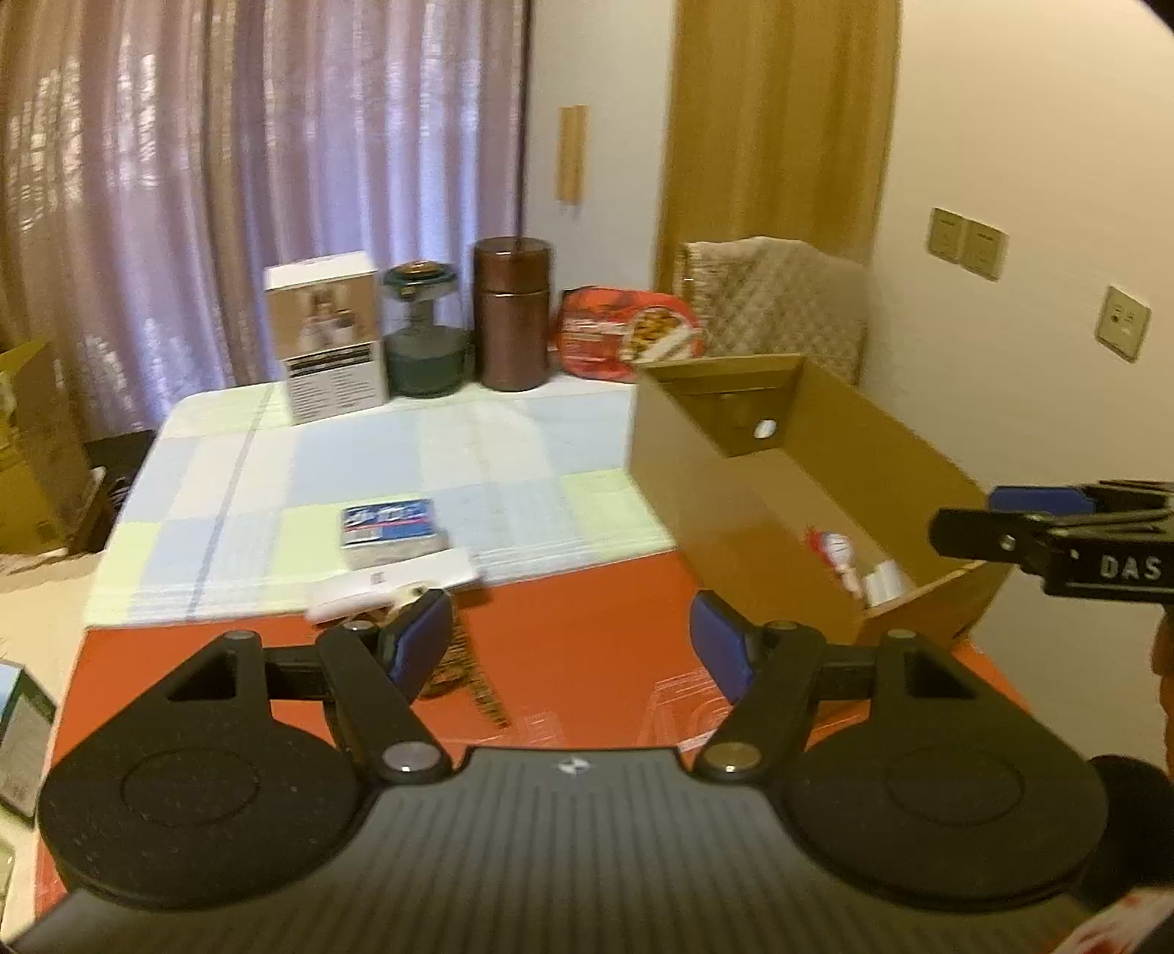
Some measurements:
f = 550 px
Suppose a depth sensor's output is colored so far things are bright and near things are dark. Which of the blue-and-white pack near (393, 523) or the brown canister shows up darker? The blue-and-white pack.
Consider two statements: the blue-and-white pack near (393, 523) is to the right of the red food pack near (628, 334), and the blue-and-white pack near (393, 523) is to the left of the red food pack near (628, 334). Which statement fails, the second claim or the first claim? The first claim.
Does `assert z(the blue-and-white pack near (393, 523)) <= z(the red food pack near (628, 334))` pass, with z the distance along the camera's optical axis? Yes.
